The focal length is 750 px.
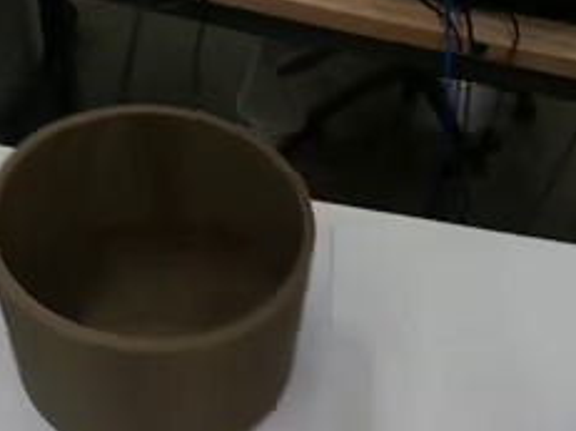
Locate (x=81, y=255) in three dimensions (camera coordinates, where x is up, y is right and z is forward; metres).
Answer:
(-0.025, -0.129, 0.471)

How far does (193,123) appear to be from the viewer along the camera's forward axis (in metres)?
0.44

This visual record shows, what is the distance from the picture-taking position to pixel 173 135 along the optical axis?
1.450 ft

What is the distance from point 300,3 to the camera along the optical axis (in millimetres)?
1058

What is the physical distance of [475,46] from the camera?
1049 millimetres

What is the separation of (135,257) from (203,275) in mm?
45

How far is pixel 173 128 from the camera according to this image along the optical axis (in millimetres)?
440

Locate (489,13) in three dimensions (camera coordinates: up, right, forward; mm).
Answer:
(287, 286, 1090)

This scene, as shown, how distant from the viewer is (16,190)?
0.39m

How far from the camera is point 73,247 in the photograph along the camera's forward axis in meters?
0.46

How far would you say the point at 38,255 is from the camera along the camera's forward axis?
1.417 feet

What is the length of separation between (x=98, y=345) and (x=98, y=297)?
16.7 centimetres

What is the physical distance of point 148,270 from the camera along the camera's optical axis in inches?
19.61

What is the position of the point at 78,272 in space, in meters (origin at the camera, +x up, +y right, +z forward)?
(-0.036, -0.131, 0.474)
